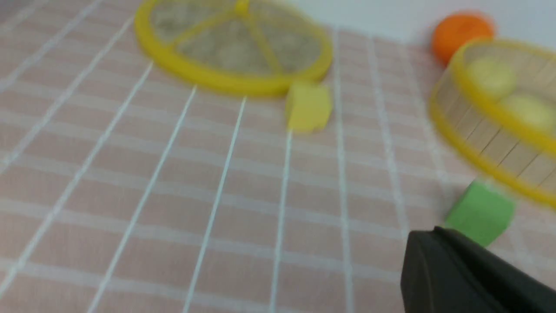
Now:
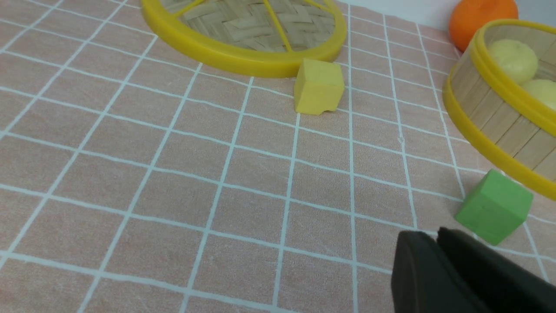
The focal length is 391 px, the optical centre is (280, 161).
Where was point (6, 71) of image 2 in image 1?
[12, 99]
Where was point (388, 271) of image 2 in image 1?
[383, 275]
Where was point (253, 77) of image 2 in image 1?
[245, 97]
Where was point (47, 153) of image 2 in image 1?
[53, 173]
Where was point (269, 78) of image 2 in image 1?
[261, 98]
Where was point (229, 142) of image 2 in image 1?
[224, 159]
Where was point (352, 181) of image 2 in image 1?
[342, 193]
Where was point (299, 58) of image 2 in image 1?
[288, 79]
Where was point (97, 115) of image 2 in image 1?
[99, 138]
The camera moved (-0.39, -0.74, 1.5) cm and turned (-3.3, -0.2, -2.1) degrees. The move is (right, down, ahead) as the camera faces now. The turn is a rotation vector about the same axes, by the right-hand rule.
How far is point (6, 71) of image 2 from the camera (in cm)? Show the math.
In image 1: (12, 99)
Lens distortion: small
With the camera's turn undone = (12, 99) rotated by (3.3, 0.2, 2.1) degrees = (14, 66)
Disparity in x = 14 - 6 = 8 px, too small to triangulate
Depth ≈ 29.0 cm
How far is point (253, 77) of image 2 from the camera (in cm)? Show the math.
In image 1: (245, 97)
Lens distortion: small
With the camera's turn undone = (245, 97) rotated by (3.3, 0.2, 2.1) degrees = (249, 72)
Disparity in y = 72 - 77 = -5 px, too small to triangulate
Depth ≈ 36.3 cm
